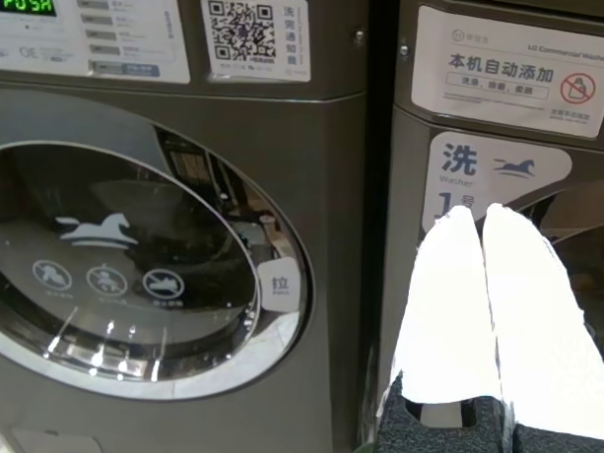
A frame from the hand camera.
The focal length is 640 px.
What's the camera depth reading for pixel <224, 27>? 25.9 inches
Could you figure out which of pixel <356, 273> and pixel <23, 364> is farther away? pixel <23, 364>
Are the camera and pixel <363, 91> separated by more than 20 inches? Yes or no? yes
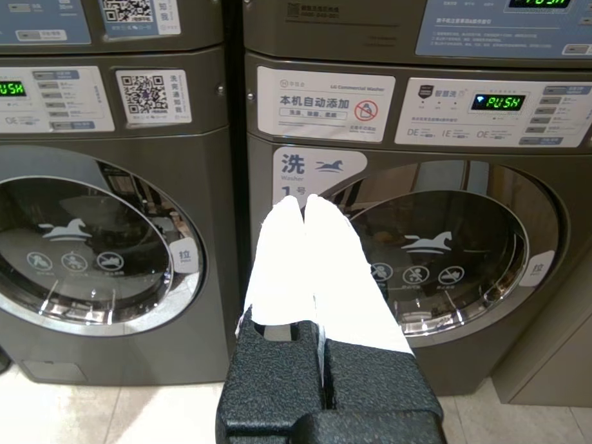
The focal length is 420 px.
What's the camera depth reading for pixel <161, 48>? 22.8 inches
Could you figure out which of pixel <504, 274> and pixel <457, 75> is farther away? pixel <504, 274>
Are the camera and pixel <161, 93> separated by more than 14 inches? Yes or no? yes
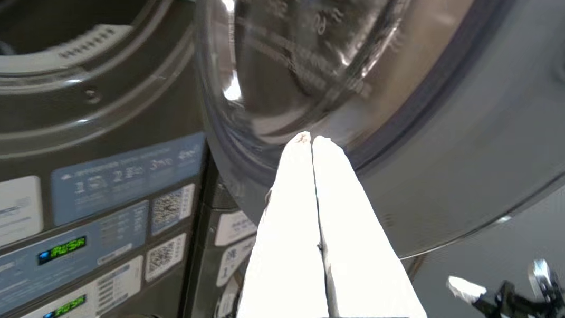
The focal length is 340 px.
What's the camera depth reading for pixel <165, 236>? 28.8 inches
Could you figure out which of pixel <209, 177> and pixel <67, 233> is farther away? pixel <209, 177>
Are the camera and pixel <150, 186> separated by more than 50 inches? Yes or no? no
